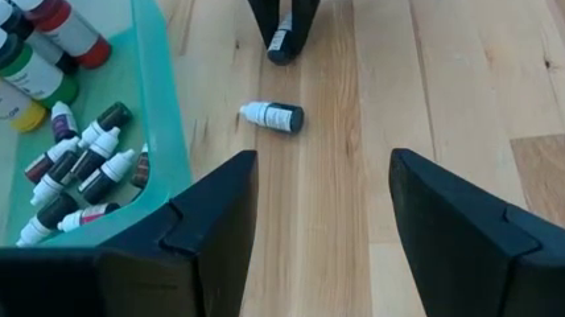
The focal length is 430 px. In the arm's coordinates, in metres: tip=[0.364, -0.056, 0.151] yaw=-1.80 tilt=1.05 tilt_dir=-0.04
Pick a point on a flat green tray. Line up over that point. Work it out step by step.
Flat green tray: at (148, 53)
Going straight down, the gripper lands at: (396, 306)
Gap right in the image ~ -0.154 m
Gap up in the image ~ 0.177 m
Image right, in the arm's axes = (cos(yaw), sin(yaw)) = (cos(-1.80), sin(-1.80)) = (-0.227, -0.974)
Image up, in the arm's axes = (-sin(yaw), cos(yaw)) = (0.974, -0.227)
Move = gap right * image right + gap up * image up = -0.154 * (-0.227, -0.974) + 0.177 * (0.974, -0.227) = (0.207, 0.110) m
Target = tip + move = (0.364, -0.056) + (0.207, 0.110) = (0.571, 0.054) m
Length of the move = sqrt(0.207**2 + 0.110**2) = 0.234 m
Lined up before moving (within 0.02 m)? 0.234 >= 0.02, so no
